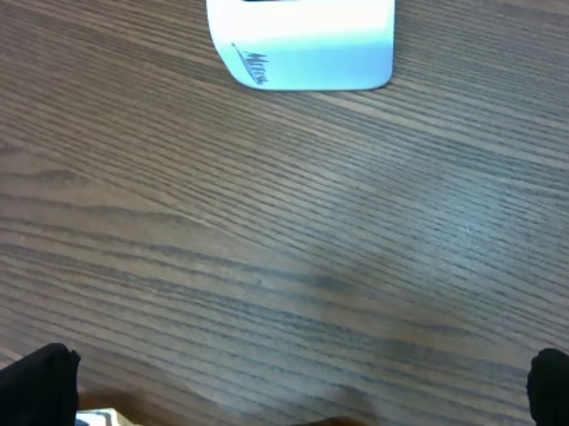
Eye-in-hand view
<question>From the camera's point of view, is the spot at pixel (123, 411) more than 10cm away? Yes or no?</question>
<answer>yes</answer>
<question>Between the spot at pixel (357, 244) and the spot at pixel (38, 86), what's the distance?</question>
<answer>23.4cm</answer>
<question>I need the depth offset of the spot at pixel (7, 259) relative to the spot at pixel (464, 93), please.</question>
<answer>5.9cm</answer>
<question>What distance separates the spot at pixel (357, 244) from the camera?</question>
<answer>25.0cm</answer>
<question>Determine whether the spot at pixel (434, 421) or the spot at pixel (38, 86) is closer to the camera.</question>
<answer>the spot at pixel (434, 421)</answer>
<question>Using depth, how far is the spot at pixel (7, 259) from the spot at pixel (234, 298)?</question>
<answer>15.5cm</answer>
